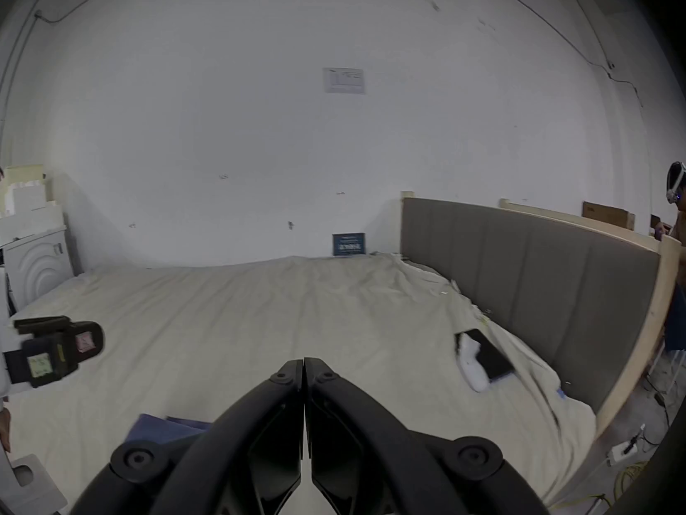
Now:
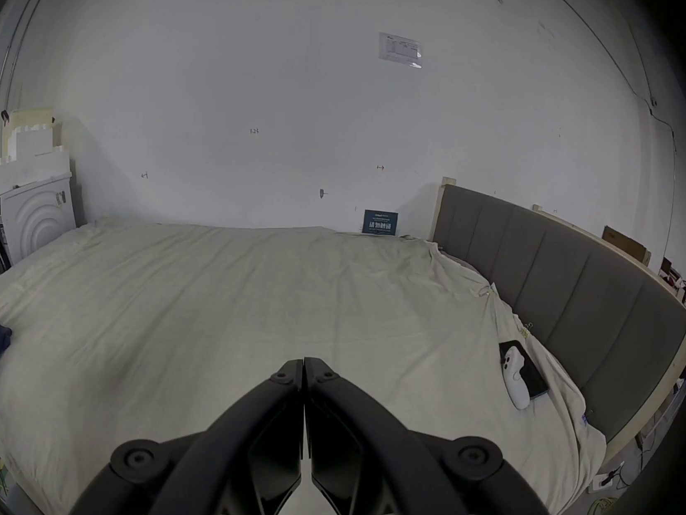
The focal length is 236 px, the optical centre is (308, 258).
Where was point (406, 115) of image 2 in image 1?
[358, 140]
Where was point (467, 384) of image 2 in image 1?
[417, 373]
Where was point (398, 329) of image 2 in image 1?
[352, 333]
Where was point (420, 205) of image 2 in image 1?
[384, 222]
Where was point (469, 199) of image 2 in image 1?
[423, 208]
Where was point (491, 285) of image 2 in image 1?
[451, 282]
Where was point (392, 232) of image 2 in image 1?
[362, 251]
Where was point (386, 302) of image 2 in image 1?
[343, 312]
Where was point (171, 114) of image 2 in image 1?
[149, 167]
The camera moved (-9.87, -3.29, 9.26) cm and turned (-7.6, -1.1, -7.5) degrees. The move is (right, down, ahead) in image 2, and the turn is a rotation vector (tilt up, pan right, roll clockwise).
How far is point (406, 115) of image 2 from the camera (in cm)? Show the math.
Same point in image 1: (358, 140)
Lens distortion: too large to triangulate
Depth by eye ≈ 92.3 cm
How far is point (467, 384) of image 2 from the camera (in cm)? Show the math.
Same point in image 1: (417, 373)
Lens distortion: too large to triangulate
Depth by eye ≈ 33.0 cm
